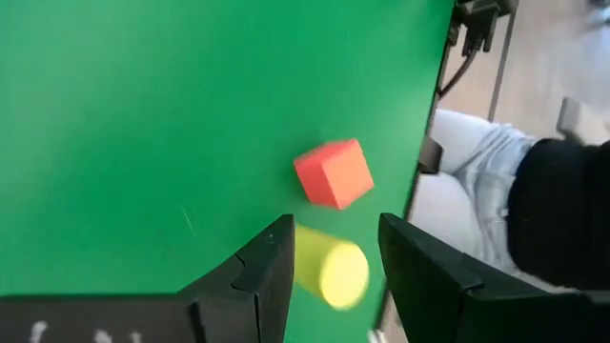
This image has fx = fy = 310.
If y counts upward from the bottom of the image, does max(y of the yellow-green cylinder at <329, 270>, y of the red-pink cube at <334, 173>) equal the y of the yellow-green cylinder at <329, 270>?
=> no
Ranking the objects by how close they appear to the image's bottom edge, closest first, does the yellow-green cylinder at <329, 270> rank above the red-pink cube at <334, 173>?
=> yes
